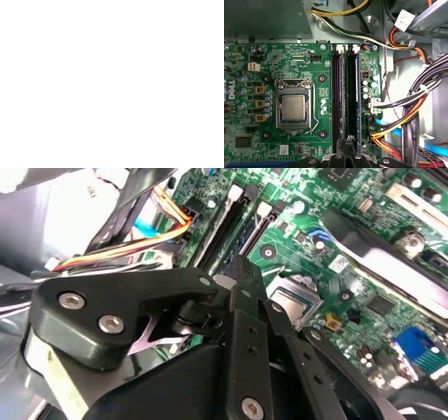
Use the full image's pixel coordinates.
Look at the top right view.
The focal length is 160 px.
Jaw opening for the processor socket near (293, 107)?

About 3 cm.

